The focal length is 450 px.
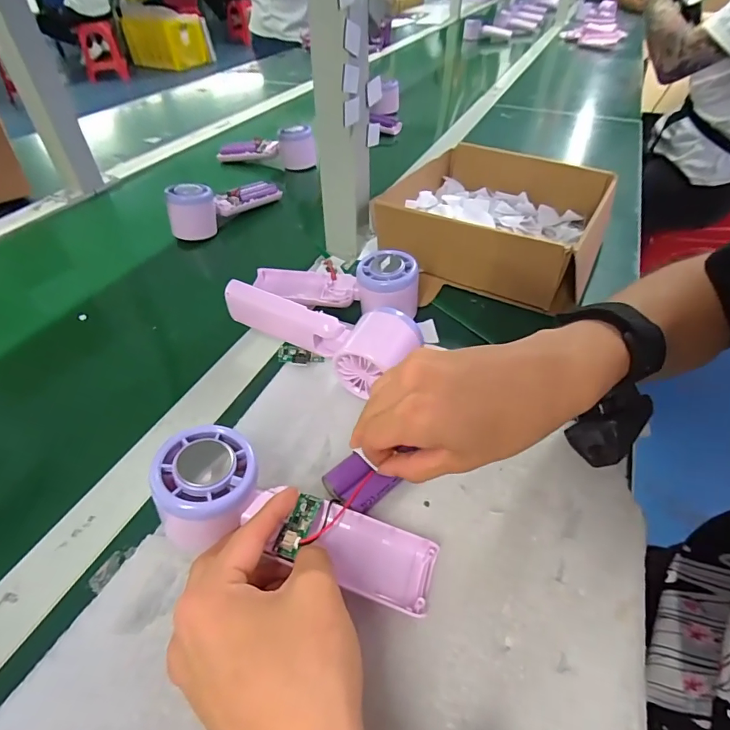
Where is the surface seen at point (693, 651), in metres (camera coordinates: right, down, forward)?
(0.198, 0.172, 0.268)

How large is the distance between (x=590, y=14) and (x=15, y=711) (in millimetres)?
2587

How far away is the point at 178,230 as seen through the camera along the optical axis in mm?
546

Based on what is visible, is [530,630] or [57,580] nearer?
[530,630]

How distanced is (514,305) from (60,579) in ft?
1.398

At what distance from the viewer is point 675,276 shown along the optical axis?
1.072ft

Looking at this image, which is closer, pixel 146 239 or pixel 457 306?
pixel 457 306

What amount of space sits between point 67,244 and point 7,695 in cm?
67.8

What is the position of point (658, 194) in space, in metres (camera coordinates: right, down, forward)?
(0.739, -0.429, 1.125)

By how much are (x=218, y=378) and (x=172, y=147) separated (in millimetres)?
659

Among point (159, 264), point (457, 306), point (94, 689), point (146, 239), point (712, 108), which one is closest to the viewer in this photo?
point (94, 689)

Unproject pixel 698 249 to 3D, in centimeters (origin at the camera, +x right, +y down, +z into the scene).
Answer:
(91.5, -31.6, 122.6)

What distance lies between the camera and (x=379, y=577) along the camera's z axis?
0.253 metres

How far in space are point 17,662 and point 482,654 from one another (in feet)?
0.795

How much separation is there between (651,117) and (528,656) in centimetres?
153.7

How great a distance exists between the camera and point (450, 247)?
0.451 metres

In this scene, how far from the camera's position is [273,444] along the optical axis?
1.072 ft

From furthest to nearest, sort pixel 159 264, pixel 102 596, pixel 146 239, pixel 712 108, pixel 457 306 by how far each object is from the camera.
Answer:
pixel 712 108
pixel 146 239
pixel 159 264
pixel 457 306
pixel 102 596

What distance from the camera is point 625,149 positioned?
33.90 inches

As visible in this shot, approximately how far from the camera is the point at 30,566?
27.2cm

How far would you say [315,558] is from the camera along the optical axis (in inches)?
8.61

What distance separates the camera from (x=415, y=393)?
0.748ft

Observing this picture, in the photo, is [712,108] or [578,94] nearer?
[712,108]
